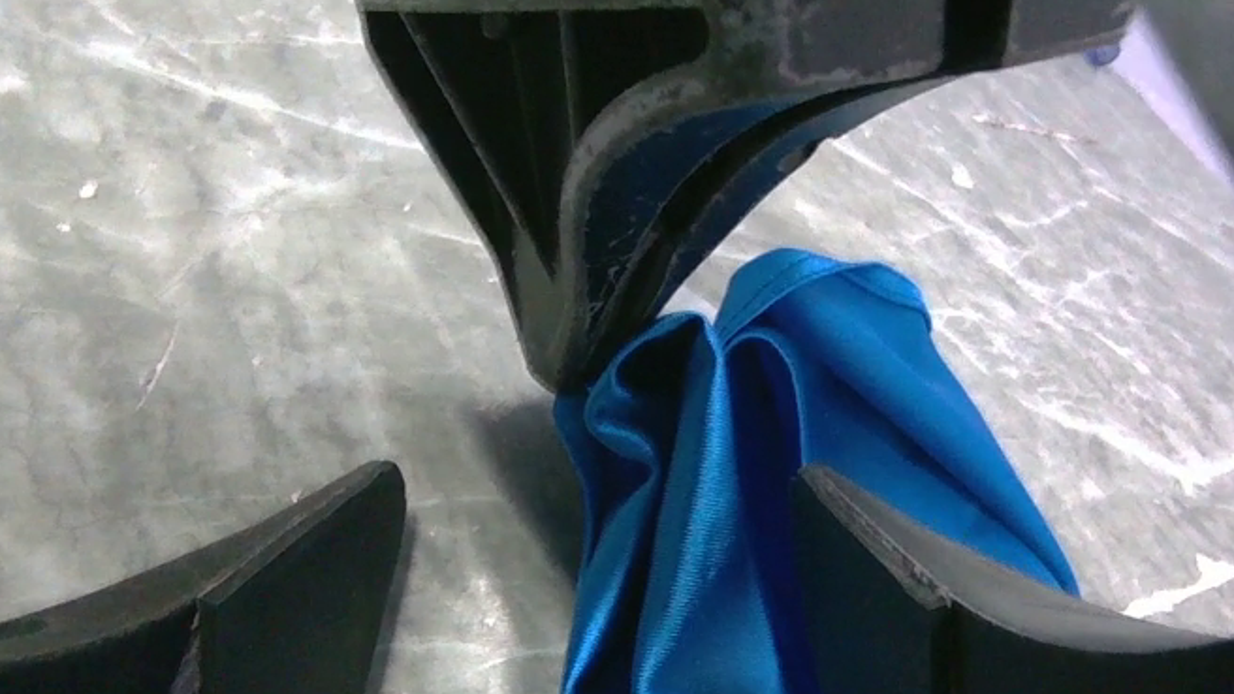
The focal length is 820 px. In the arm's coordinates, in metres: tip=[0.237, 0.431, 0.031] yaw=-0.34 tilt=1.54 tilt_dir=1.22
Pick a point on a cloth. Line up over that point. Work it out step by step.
Cloth: at (704, 599)
Going straight down, the gripper lands at: (584, 491)
Offset right in the picture ≈ 0.018 m
Offset up in the picture ≈ -0.023 m
Picture right, in the arm's axes = (cos(yaw), sin(yaw)) = (cos(-0.34), sin(-0.34)) = (0.943, -0.333)
Picture up, in the arm's axes = (-sin(yaw), cos(yaw)) = (0.333, 0.943)
Move = offset right × picture right + offset up × picture up = 0.018 × (0.943, -0.333) + (-0.023) × (0.333, 0.943) = (0.009, -0.028) m
New position = tip + move = (0.237, 0.431) + (0.009, -0.028) = (0.246, 0.403) m
Length of the move = √(0.009² + (-0.028)²) = 0.029 m
Lined up to begin with (within 0.02 m)? 0.029 ≥ 0.02, so no
